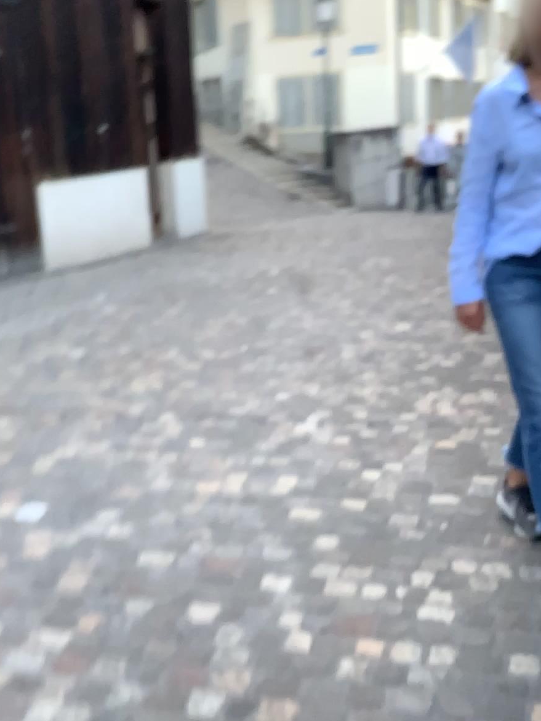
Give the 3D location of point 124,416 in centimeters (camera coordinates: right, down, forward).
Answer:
(-67, 26, 455)

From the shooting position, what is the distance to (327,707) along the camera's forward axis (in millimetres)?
2260

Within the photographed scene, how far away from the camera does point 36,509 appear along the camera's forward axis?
3503mm

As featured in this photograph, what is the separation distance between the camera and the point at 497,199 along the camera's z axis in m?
2.72

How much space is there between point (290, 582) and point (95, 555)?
0.65 meters

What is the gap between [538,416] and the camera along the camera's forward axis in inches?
108

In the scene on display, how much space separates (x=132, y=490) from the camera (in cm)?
365

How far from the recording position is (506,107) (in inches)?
107

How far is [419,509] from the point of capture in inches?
132

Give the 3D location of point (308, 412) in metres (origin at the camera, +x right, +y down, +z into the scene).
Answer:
(0.17, 0.23, 4.49)

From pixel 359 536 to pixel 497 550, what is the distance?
1.42 ft

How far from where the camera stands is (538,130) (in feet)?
8.80

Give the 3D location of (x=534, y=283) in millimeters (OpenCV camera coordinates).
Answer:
(723, -213, 2745)

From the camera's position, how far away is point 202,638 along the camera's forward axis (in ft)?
8.49
